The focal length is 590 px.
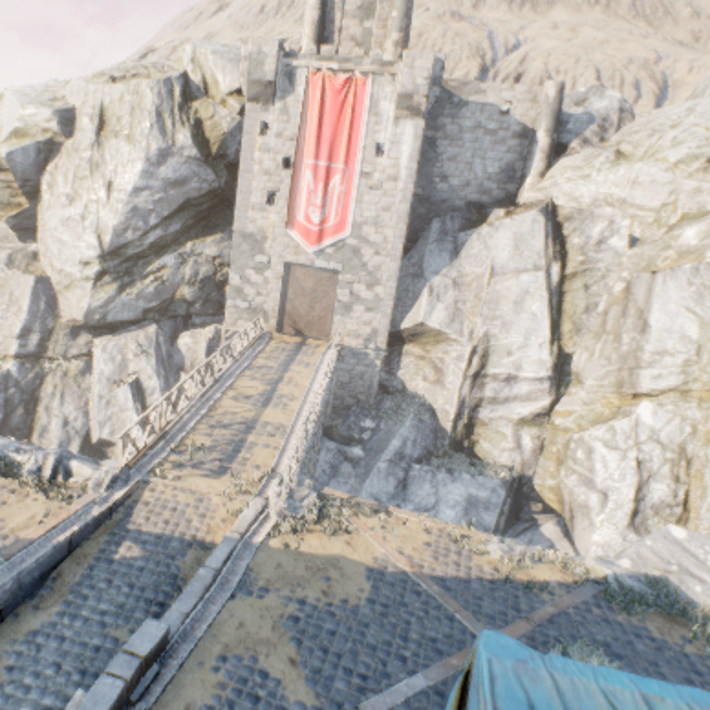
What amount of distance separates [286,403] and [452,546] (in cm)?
908

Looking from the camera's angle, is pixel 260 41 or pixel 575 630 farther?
pixel 260 41

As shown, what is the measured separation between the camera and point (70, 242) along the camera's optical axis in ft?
104

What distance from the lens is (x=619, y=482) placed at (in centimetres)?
2373

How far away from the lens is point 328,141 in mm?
29396

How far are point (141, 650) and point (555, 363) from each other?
23736mm

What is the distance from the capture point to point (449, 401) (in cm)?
3009

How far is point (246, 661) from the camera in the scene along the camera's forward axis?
976 centimetres

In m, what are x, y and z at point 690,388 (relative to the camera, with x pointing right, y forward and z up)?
(12.10, 23.66, -1.20)

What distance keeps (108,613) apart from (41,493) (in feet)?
12.9

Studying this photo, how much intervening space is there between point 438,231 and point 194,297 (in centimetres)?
1415

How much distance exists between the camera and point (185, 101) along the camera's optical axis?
104 feet

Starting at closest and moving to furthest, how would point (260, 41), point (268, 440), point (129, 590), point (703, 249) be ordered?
1. point (129, 590)
2. point (268, 440)
3. point (703, 249)
4. point (260, 41)

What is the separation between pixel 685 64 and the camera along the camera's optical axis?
62.5 metres

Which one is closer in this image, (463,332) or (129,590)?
(129,590)

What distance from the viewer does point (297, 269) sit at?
103 ft

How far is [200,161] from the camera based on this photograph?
31.1 m

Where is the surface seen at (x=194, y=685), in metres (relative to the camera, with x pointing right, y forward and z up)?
(-2.56, 9.07, -5.20)

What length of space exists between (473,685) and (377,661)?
4.26m

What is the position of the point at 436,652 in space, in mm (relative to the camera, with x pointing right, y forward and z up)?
(1378, 10989, -5342)

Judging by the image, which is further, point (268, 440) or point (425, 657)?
point (268, 440)

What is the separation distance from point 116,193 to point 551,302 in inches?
914

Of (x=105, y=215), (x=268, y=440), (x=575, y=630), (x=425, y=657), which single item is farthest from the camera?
(x=105, y=215)
